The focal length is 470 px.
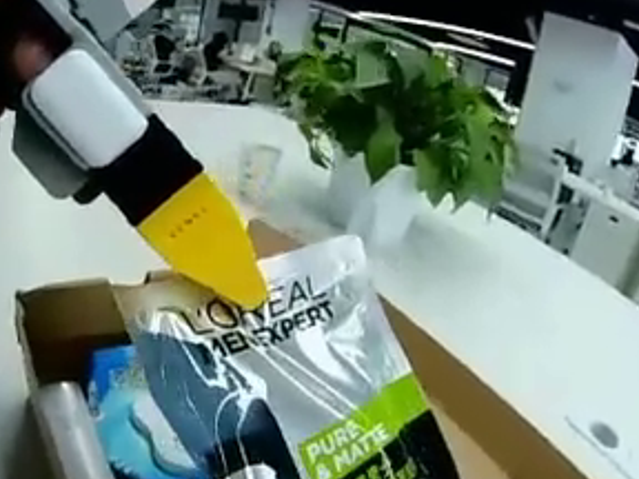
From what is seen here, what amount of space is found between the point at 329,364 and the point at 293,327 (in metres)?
0.02

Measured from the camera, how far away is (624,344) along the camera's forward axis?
634mm

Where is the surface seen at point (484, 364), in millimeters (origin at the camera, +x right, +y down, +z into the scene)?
(181, 128, 470)

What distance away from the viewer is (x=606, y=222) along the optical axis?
2.70 metres

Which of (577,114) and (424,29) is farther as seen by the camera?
(424,29)

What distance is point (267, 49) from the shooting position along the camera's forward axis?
606.1 cm

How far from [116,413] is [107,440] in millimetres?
24

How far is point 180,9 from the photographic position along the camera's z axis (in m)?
5.89

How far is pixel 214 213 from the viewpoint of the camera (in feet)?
0.42

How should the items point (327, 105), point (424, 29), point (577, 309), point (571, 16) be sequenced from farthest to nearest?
point (424, 29), point (571, 16), point (577, 309), point (327, 105)

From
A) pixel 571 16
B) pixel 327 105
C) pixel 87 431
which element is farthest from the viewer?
pixel 571 16

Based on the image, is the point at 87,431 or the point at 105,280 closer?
the point at 87,431

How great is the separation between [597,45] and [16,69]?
594.2cm

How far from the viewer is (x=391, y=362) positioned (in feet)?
0.56

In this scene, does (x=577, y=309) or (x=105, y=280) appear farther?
(x=577, y=309)

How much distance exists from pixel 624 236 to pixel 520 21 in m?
3.64

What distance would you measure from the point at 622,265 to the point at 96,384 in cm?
322.0

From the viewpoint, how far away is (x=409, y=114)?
1.955 feet

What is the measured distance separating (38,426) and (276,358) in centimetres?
18.7

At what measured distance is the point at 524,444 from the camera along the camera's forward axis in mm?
305

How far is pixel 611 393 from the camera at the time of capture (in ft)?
1.58

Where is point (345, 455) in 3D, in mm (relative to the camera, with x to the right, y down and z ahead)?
(10, 69, 141)

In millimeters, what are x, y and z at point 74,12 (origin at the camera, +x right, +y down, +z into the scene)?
(-83, -85, 138)
